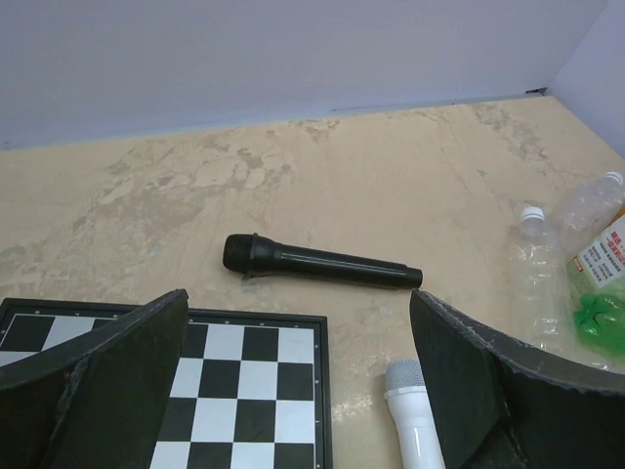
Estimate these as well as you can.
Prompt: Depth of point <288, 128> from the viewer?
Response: 61.3 cm

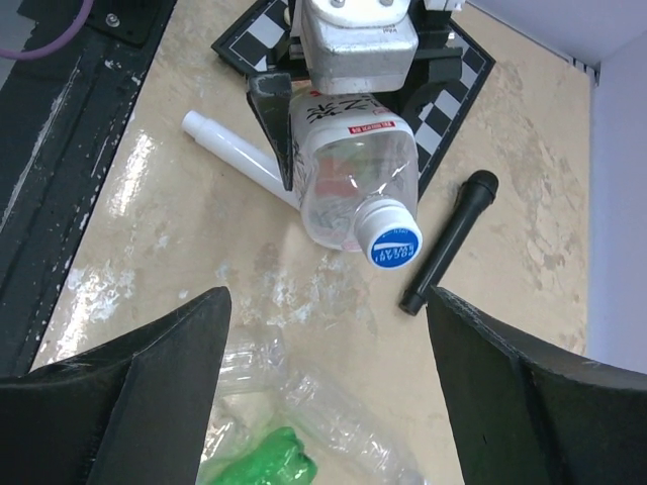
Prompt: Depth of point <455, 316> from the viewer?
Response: 11.5 cm

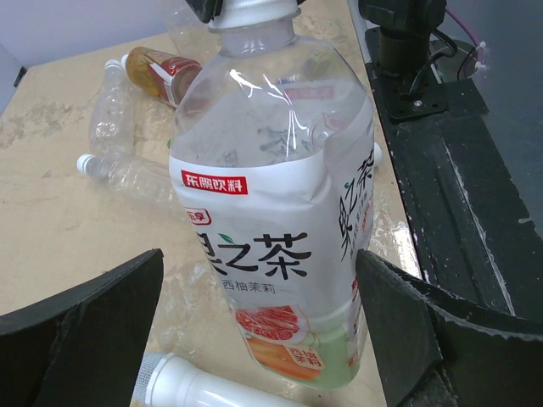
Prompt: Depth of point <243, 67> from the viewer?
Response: 11.0 cm

